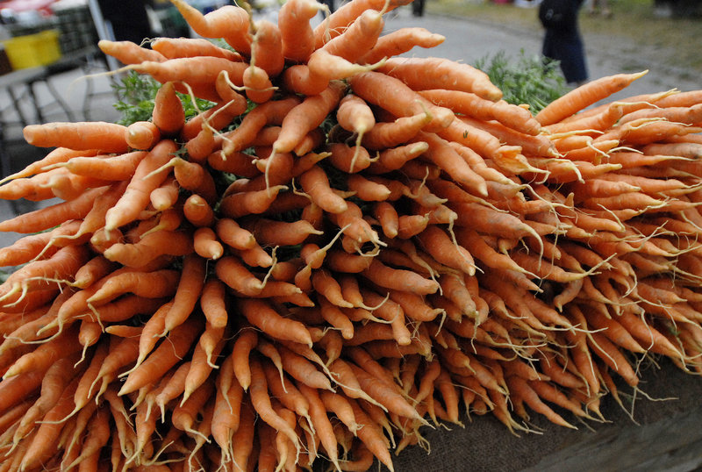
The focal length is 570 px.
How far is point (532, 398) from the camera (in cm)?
59.3
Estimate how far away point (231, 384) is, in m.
0.515
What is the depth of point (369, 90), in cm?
50.6
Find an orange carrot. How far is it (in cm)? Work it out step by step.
Pixel: (584, 96)
Edge pixels: (536, 118), (647, 70)
Size in pixels = √((647 - 536)² + (118 - 70)²) = 121 px
Actual size ≈ 13.0 cm
Distance = focal length × actual size / size in pixels = 570 × 13.0 / 121 = 61.2 cm
